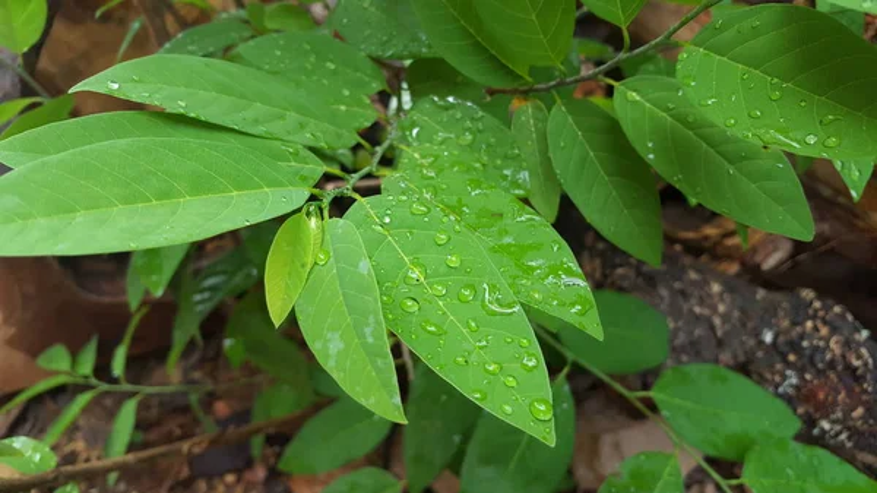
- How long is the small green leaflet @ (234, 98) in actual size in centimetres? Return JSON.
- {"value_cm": 8.0}
